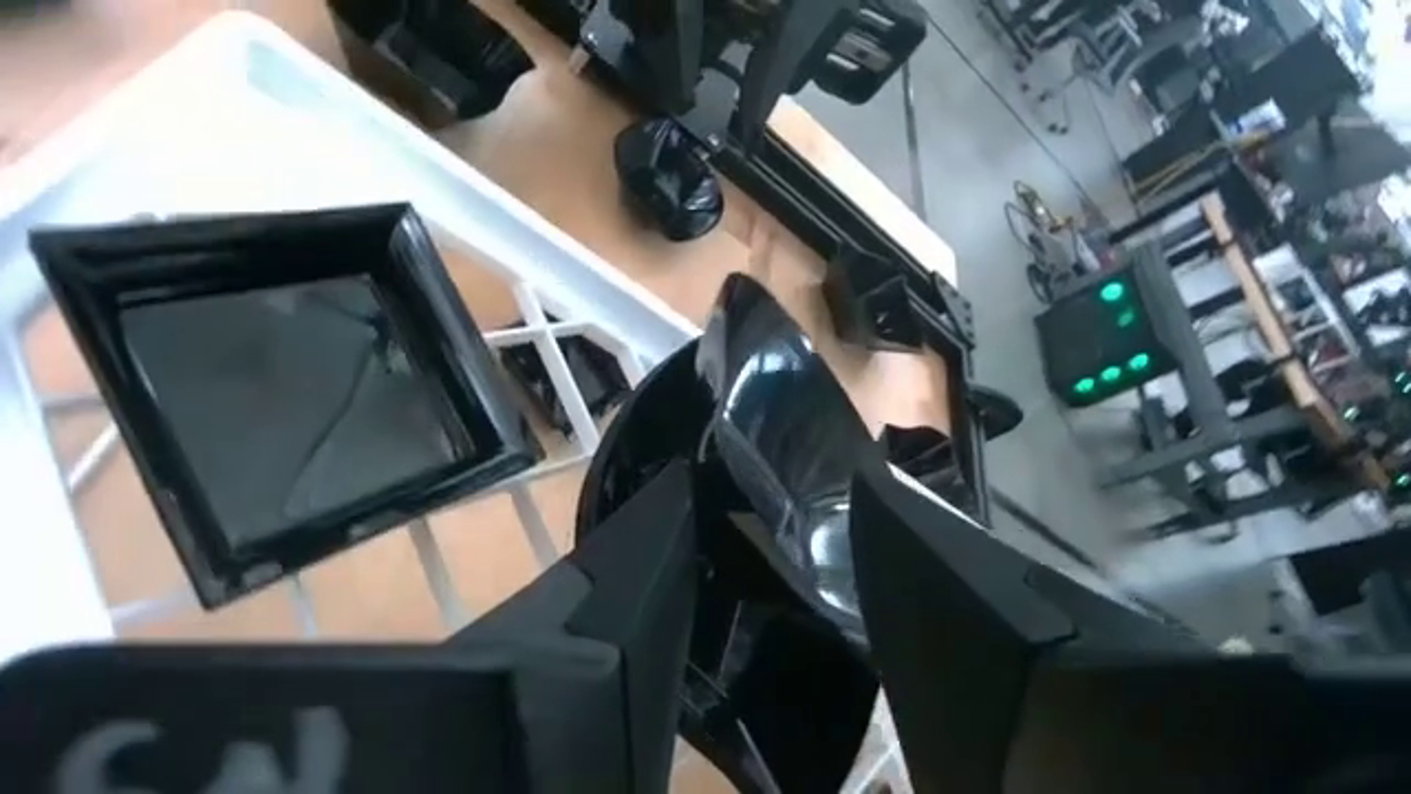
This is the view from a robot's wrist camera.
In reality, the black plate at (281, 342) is 6.3 cm wide.
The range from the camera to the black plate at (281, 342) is 13.0 cm.
